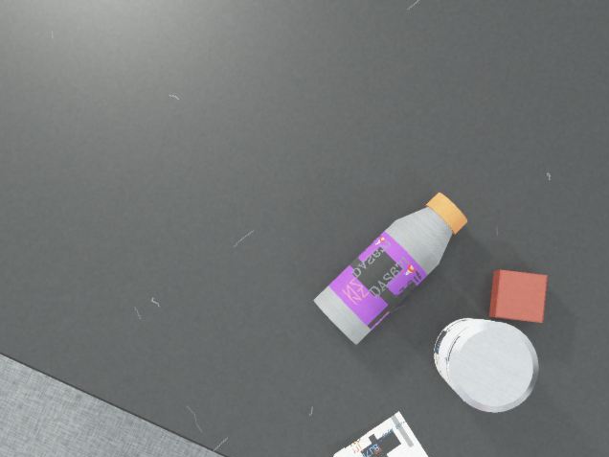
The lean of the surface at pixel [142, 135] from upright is 90 deg.
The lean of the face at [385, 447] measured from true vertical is 82 deg.
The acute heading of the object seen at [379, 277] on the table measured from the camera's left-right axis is 44 deg.
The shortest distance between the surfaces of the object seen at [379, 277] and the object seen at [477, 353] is 4 centimetres.
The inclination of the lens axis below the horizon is 83 deg.
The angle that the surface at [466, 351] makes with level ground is 1 deg.
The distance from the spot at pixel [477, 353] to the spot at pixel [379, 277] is 12 centimetres.
